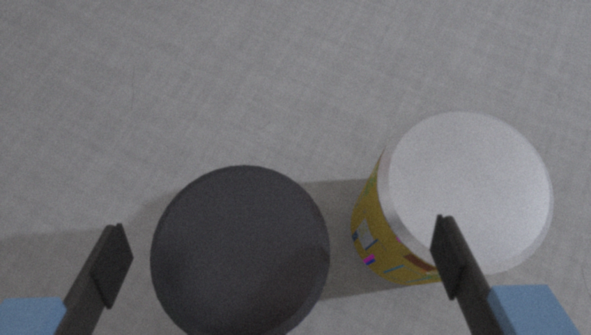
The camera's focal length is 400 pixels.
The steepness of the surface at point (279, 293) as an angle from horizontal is 0 deg.
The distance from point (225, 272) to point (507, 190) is 0.120 metres.
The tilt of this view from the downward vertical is 19 deg.
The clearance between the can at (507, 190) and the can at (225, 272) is 0.025 metres.
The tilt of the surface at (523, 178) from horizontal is 0 deg.
